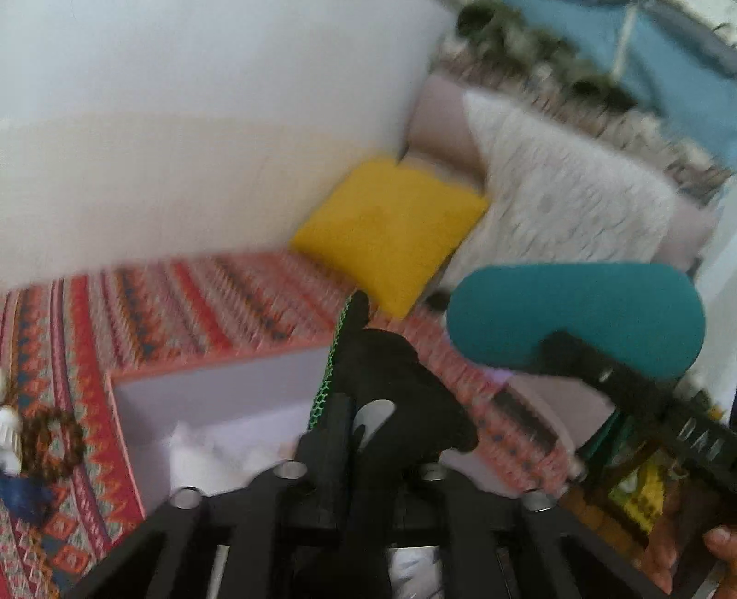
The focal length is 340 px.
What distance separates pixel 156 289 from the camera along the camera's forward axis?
1.708 feet

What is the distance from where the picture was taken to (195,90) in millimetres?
476

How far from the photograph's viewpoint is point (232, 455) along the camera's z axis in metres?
0.341

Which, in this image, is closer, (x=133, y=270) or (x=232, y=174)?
(x=133, y=270)

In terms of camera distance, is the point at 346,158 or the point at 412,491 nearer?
the point at 412,491

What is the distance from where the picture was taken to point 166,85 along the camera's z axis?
0.432m

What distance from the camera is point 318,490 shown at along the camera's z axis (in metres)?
0.069

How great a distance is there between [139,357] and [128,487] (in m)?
0.194

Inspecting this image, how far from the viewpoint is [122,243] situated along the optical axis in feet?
1.813

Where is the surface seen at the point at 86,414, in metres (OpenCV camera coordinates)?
(-0.329, 0.118, 0.301)

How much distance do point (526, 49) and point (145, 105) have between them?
2.556 ft

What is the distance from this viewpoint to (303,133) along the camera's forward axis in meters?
0.693

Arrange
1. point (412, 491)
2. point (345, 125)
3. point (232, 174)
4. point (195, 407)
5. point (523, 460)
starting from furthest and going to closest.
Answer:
point (345, 125) > point (232, 174) > point (523, 460) > point (195, 407) > point (412, 491)

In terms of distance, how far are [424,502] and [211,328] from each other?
49.7 cm

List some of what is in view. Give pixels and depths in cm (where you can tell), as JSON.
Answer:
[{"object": "patterned red bedspread", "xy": [183, 299], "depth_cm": 52.9}, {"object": "white lace-covered sofa", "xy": [553, 197]}, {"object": "brown bead ring", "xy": [51, 437]}, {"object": "white logo", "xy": [373, 417], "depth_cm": 9.0}, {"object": "yellow cushion", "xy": [390, 230], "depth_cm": 74.5}]

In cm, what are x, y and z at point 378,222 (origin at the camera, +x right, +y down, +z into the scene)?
(3.5, -20.7, 75.9)

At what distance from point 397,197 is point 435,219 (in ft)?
0.354

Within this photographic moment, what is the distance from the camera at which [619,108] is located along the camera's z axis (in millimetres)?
463
